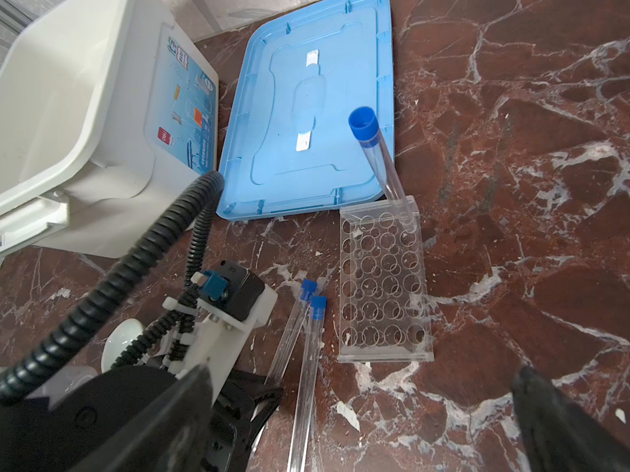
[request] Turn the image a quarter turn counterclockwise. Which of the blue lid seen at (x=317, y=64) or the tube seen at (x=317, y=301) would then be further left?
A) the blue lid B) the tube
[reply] A) the blue lid
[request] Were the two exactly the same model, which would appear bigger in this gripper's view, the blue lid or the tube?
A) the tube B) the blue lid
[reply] A) the tube
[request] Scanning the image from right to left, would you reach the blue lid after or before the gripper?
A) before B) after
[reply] B) after
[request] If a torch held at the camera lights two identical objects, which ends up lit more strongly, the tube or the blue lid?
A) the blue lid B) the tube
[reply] B) the tube
